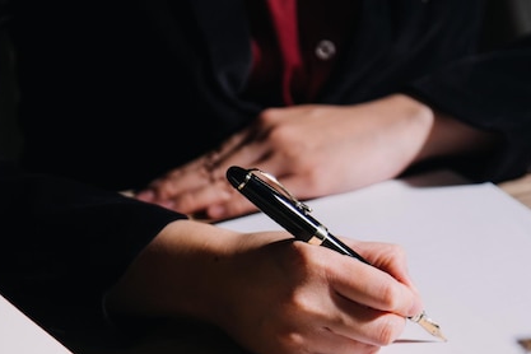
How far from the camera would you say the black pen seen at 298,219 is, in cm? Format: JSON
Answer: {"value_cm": 64.5}
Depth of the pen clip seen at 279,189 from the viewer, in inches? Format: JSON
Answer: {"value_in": 26.1}
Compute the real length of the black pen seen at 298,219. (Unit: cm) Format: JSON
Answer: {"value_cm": 13.7}
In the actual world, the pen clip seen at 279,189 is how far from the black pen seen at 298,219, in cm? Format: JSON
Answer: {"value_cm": 2.6}
